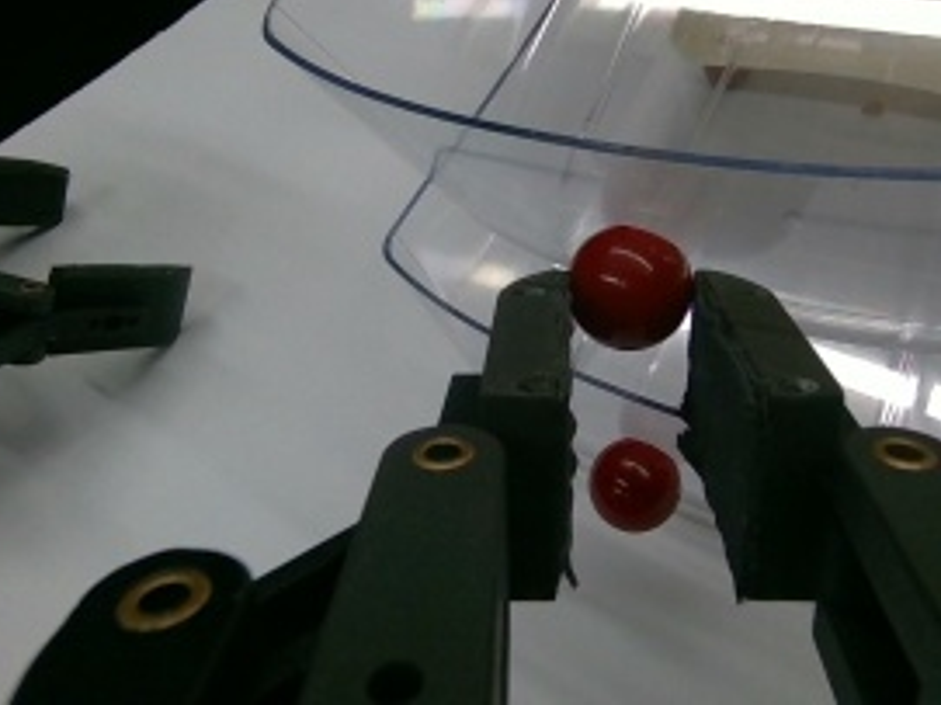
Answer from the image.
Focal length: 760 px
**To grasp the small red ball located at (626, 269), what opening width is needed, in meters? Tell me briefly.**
Just about 0.017 metres.

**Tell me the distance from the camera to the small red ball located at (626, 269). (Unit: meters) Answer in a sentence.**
The small red ball located at (626, 269) sits about 0.101 metres away.

